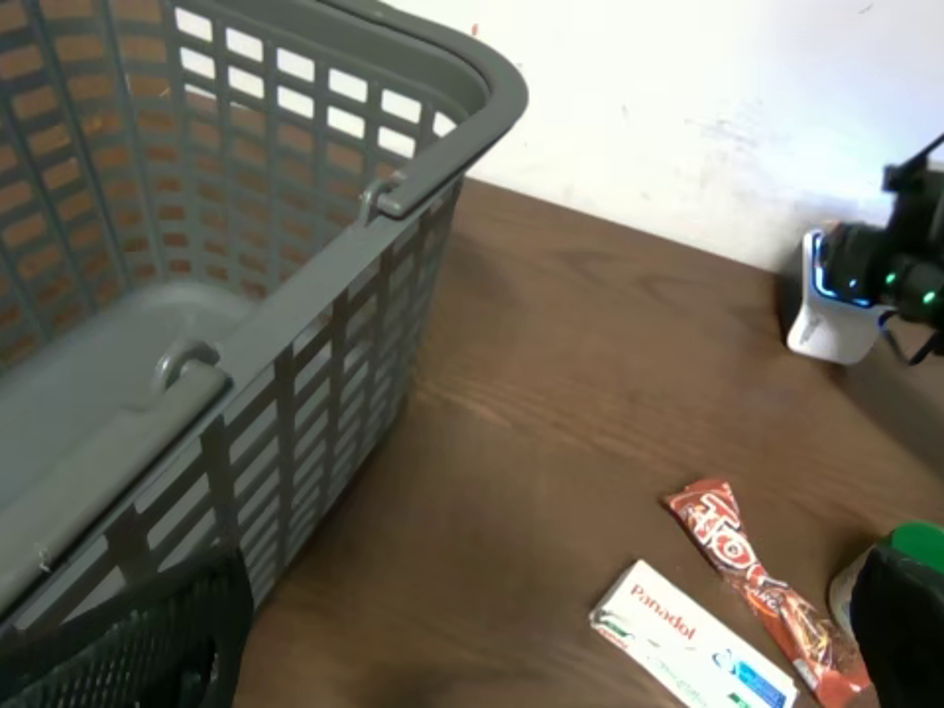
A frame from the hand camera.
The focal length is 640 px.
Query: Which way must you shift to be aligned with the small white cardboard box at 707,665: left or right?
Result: The small white cardboard box at 707,665? right.
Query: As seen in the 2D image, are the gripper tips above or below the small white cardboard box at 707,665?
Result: In the 2D image, the gripper tips are above the small white cardboard box at 707,665.
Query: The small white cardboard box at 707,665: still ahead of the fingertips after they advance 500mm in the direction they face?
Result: no
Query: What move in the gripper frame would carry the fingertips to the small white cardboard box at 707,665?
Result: Move the gripper 99mm right, 276mm down and 199mm forward.
